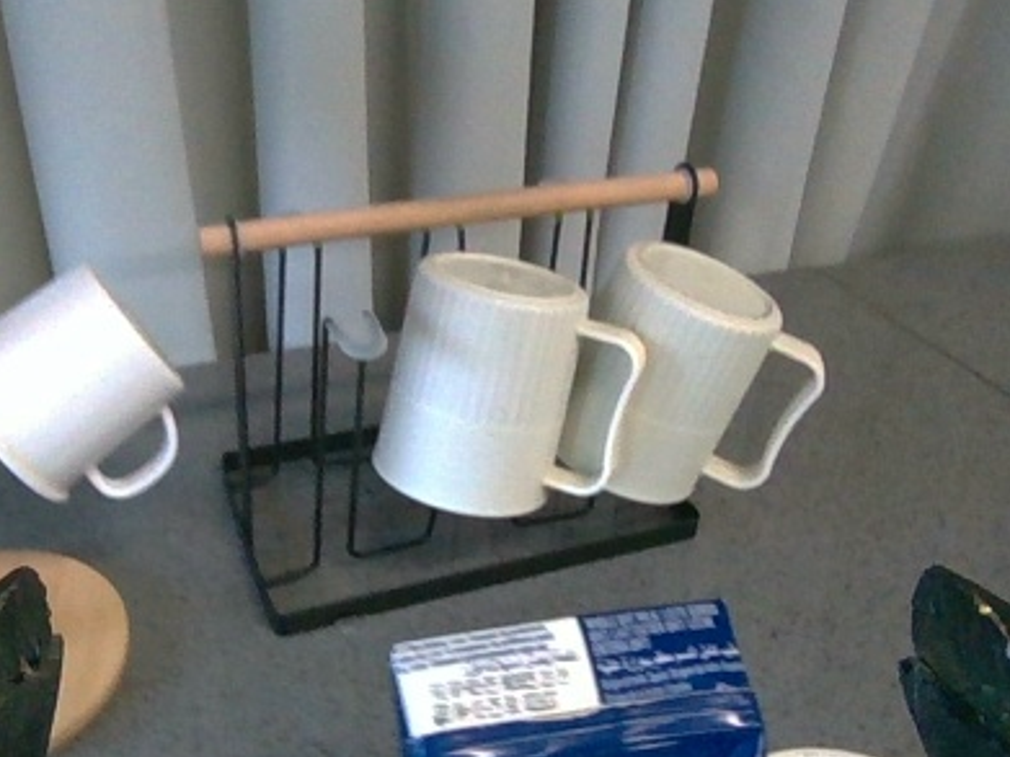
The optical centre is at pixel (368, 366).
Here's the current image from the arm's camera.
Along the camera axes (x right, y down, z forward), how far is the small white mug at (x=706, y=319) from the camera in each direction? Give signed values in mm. (139, -20, 427)
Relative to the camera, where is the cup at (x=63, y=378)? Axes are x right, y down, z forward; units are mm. (-114, 4, 382)
